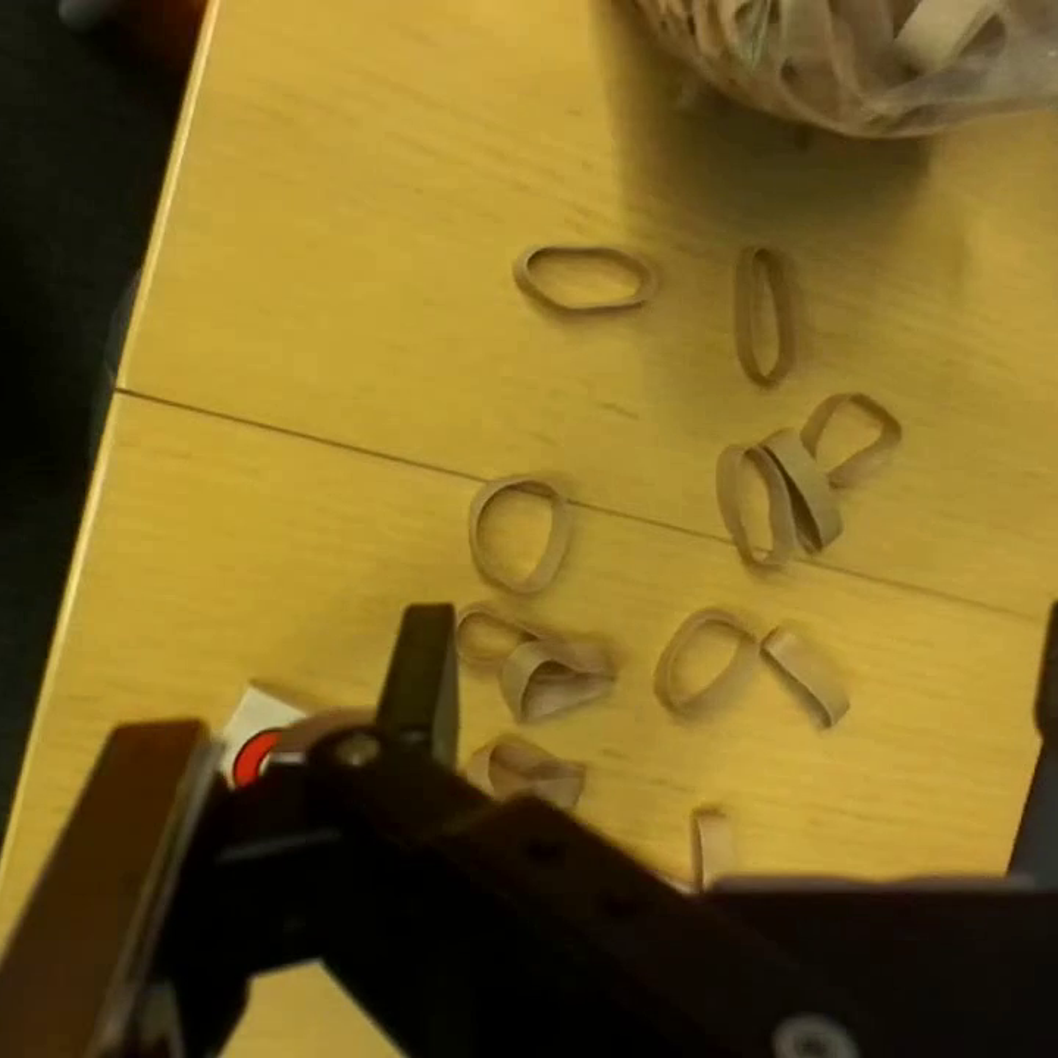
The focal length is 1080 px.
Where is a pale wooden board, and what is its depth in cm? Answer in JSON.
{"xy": [437, 134], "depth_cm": 37.7}
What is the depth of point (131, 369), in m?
0.35
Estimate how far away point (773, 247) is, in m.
0.44
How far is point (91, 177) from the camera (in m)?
1.00
